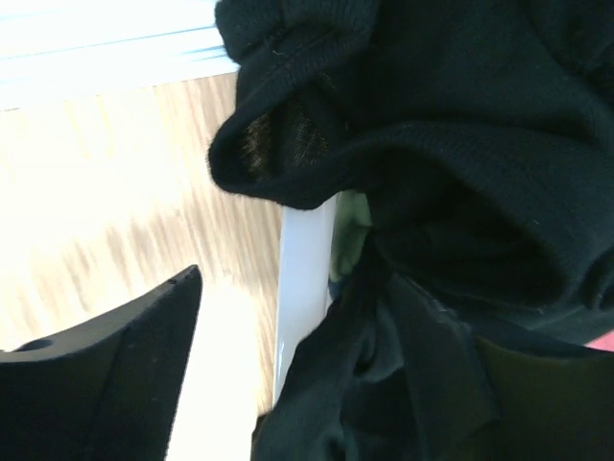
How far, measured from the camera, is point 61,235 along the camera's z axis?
0.217 m

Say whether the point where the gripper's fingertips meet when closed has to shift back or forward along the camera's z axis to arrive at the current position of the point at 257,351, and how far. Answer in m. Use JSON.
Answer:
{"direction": "forward", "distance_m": 0.105}

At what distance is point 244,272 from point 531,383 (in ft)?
0.628

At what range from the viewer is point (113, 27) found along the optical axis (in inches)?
7.59

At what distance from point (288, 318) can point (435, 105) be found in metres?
0.089

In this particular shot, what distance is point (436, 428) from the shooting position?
105 millimetres

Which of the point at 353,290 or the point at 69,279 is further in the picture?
the point at 69,279

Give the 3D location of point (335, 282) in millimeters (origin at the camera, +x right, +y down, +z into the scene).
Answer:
(12, 22, 165)

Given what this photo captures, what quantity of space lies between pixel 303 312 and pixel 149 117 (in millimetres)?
142

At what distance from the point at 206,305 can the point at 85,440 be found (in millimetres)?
171

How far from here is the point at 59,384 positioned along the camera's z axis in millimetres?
63

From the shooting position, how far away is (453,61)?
102 millimetres

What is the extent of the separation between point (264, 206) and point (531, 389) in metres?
0.182

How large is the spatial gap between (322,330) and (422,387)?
0.046m

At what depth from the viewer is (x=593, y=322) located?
0.163 metres

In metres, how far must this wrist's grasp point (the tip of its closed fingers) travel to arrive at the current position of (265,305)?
0.104

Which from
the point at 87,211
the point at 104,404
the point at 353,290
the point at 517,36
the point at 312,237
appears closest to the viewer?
the point at 104,404

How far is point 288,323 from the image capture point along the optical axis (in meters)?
0.142

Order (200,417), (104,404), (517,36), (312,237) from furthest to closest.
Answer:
1. (200,417)
2. (312,237)
3. (517,36)
4. (104,404)

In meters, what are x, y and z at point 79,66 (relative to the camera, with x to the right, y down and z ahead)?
(-0.121, -0.087, 0.196)

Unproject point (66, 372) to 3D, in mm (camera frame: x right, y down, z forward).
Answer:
(-42, 24, 64)

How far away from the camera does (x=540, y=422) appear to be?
63 millimetres

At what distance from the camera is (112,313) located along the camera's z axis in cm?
9.8

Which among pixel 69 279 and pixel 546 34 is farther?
pixel 69 279

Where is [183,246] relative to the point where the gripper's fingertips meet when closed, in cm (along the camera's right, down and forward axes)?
(-7.2, -1.0, 7.9)

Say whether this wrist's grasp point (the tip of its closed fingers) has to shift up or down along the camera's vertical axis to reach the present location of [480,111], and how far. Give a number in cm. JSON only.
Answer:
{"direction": "up", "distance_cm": 5.2}

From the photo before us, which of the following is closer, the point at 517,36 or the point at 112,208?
the point at 517,36
